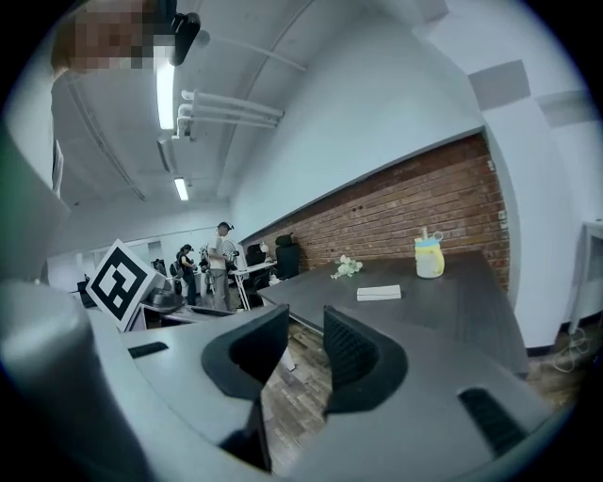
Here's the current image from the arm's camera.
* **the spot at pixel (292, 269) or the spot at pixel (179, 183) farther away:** the spot at pixel (179, 183)
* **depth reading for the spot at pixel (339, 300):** 0.56 m
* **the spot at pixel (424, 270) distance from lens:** 0.49 m
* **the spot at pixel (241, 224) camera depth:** 3.73 m
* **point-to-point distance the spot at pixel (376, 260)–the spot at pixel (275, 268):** 1.58 m
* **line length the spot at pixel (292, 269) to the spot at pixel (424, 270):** 1.56 m
